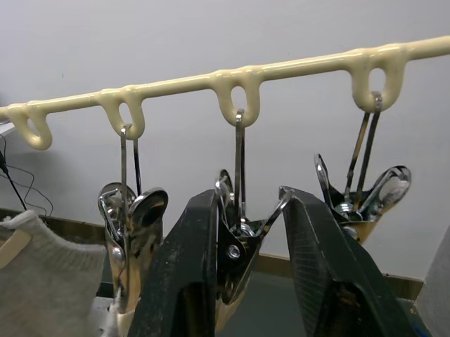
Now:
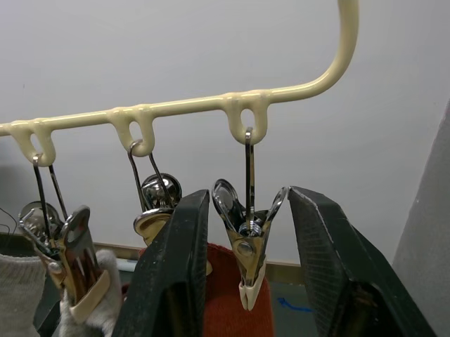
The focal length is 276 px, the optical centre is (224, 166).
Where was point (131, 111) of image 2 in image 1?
moved
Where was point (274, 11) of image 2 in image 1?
out of view
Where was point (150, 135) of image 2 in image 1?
moved
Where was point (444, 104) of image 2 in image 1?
out of view
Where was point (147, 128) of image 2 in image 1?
moved
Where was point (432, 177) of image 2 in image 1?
out of view
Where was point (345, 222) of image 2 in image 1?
on the gripper
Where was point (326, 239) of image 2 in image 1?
on the gripper
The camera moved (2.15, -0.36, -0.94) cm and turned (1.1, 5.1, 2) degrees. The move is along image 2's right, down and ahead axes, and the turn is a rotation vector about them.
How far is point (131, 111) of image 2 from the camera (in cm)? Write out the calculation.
Match in image 1: it moved, so can't triangulate
Depth by eye ≈ 14.0 cm
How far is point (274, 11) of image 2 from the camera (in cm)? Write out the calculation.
Match in image 1: out of view, so can't triangulate
Depth by eye ≈ 65.6 cm
